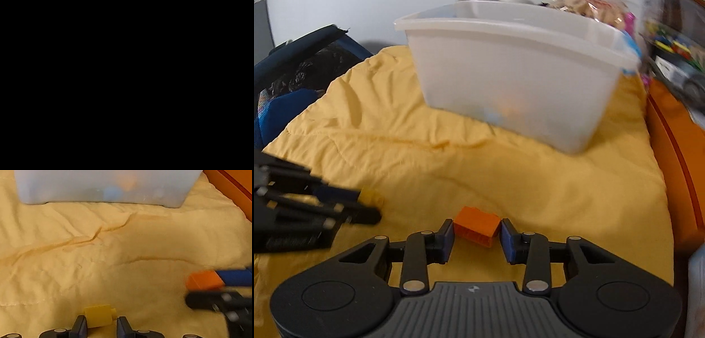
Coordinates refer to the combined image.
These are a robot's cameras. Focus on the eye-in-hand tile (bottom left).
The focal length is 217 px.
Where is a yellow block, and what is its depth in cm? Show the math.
Position in the image: (99, 315)
Opposite edges: (98, 305), (102, 326)
Apparent size = √((102 − 98)² + (326 − 305)²) = 21 px
True size ≈ 1.6 cm
Depth = focal length × true size ÷ apparent size = 217 × 1.6 ÷ 21 = 16.5 cm
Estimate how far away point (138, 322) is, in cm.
17.1
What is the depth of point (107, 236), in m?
0.225
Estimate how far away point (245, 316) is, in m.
0.109
